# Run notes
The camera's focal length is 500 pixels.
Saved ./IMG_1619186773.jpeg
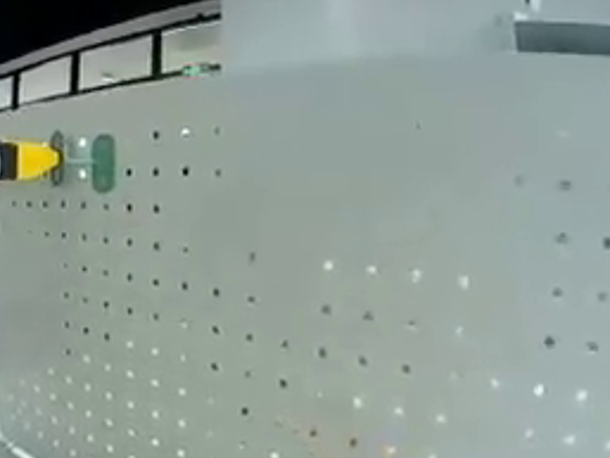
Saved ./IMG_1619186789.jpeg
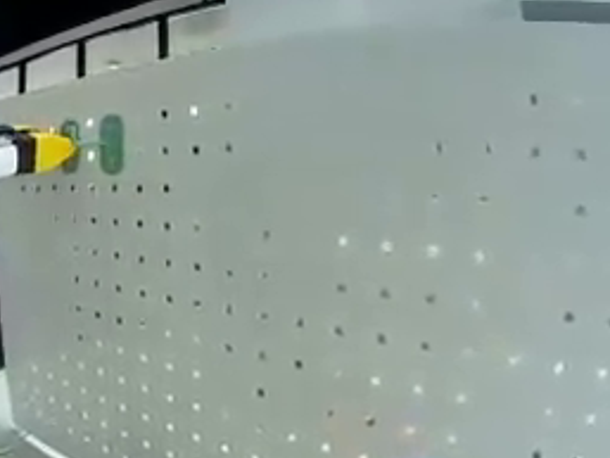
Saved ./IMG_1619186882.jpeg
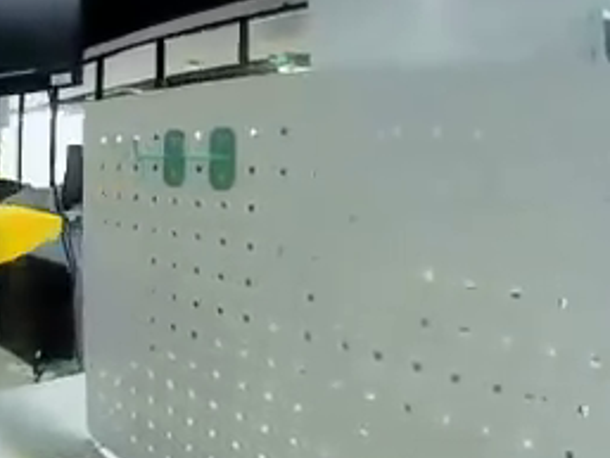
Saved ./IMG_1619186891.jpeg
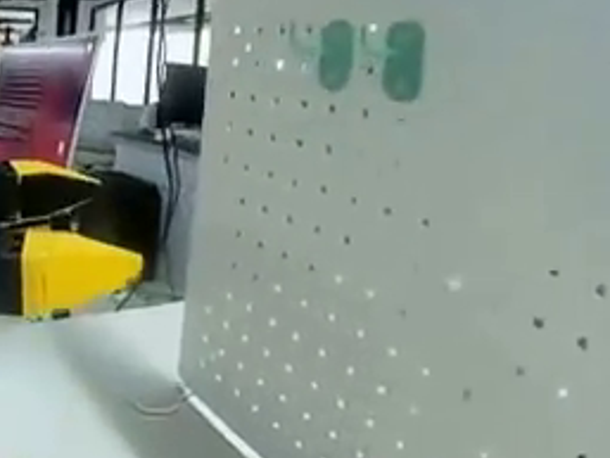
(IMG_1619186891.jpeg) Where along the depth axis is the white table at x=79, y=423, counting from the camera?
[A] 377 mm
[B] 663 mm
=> A
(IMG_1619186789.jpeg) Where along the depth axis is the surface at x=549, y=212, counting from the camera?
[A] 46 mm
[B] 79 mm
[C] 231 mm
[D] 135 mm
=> C
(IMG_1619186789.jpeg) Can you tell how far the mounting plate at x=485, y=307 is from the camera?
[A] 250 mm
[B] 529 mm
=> A
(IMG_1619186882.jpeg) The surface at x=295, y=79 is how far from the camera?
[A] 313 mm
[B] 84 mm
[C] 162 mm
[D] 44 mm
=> A
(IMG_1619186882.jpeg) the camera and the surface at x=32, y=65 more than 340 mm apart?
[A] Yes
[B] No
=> A
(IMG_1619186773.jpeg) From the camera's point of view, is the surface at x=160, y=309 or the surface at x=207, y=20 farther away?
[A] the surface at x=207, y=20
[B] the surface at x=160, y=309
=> A
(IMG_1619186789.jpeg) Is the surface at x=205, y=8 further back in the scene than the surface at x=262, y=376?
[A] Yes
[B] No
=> A
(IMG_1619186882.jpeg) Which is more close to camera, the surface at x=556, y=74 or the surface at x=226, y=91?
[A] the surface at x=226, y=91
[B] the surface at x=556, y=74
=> B
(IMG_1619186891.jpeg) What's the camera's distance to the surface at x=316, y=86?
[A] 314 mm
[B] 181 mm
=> A
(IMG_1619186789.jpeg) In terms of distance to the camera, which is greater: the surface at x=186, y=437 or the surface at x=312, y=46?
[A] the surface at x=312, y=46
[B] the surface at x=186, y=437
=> B
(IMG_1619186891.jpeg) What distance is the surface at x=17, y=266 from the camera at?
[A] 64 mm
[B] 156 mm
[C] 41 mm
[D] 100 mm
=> B
